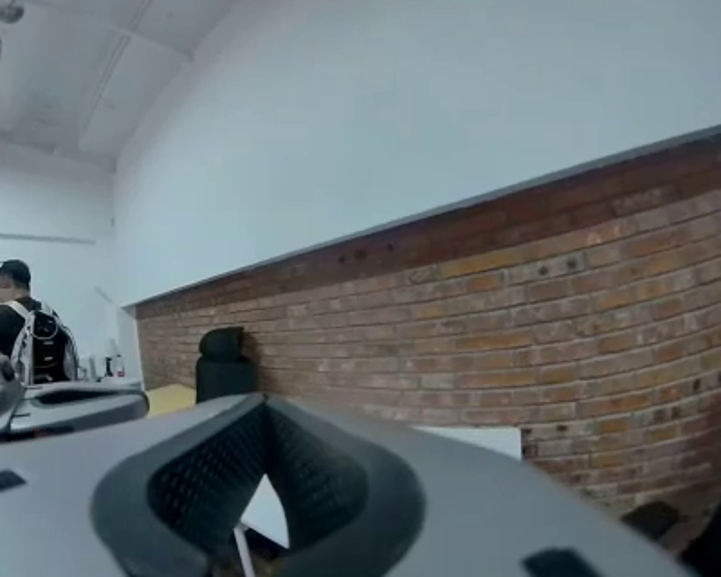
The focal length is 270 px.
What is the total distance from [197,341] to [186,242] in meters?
0.67

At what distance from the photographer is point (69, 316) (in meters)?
1.46

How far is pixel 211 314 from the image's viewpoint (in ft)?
4.71

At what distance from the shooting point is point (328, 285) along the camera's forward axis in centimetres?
109.1

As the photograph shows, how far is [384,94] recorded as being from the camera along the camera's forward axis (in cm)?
79.6

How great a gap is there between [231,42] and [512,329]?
6.294 ft

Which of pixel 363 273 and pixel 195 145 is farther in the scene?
pixel 195 145

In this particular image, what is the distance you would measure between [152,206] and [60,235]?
3.860 ft

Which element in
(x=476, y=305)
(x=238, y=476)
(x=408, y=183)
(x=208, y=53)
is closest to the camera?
(x=238, y=476)

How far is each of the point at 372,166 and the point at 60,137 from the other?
299.4cm

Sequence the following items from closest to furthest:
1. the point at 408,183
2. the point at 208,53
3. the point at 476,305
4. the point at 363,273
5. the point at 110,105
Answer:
the point at 408,183 → the point at 476,305 → the point at 363,273 → the point at 208,53 → the point at 110,105

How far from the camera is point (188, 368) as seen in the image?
1574mm

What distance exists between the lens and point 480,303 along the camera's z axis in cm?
86.6

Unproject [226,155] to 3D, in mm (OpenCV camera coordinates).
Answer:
(-627, -659, 1118)

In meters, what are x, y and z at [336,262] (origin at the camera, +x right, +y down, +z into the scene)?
(-0.093, -0.103, 1.073)

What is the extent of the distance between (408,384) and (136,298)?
80.31 inches

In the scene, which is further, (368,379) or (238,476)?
(368,379)

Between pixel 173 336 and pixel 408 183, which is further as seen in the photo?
pixel 173 336

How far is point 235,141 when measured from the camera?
1.09m

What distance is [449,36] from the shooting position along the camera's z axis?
0.69 meters

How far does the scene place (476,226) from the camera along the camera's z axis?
858mm

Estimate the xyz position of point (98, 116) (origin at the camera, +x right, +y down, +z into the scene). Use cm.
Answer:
(-211.3, -149.6, 131.0)

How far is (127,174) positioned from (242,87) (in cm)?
168.7
